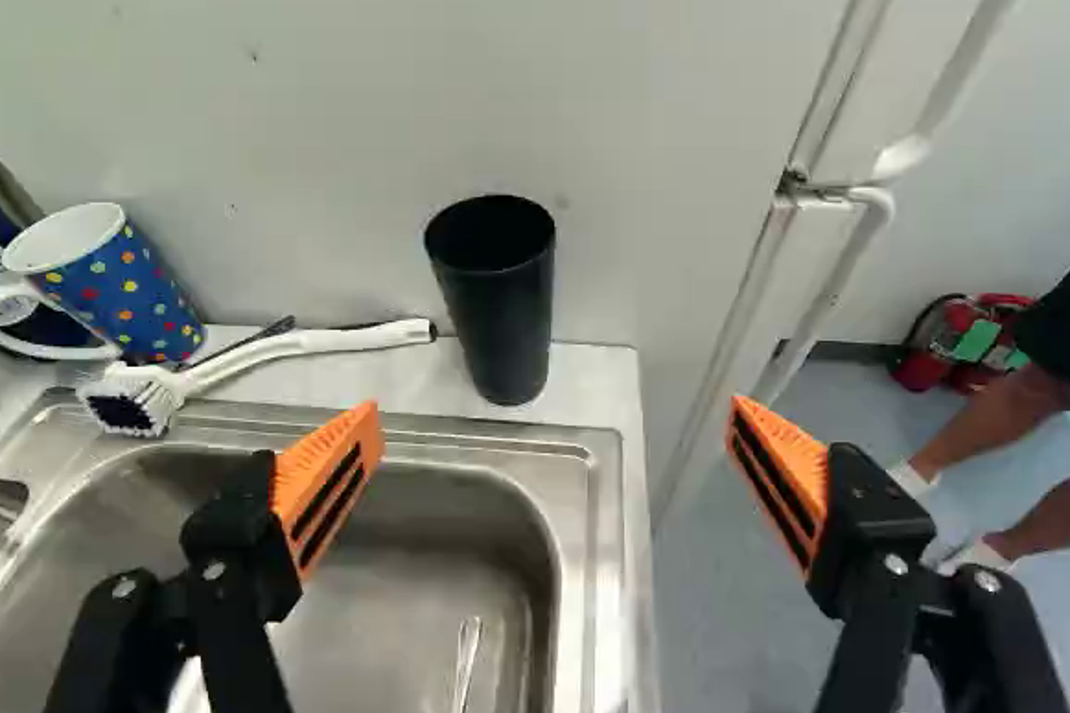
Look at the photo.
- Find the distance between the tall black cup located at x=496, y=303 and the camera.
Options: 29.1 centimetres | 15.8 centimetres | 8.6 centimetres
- 29.1 centimetres
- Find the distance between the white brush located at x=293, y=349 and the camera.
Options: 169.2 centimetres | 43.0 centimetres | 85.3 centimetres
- 43.0 centimetres
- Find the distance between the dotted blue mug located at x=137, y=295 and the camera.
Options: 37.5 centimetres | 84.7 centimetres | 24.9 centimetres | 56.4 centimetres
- 37.5 centimetres
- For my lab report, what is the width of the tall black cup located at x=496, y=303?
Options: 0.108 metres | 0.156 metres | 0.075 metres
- 0.075 metres
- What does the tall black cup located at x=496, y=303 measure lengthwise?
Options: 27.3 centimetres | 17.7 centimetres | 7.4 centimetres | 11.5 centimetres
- 17.7 centimetres
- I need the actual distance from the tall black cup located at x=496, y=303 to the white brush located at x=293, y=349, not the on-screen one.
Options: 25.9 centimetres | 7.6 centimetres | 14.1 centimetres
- 25.9 centimetres
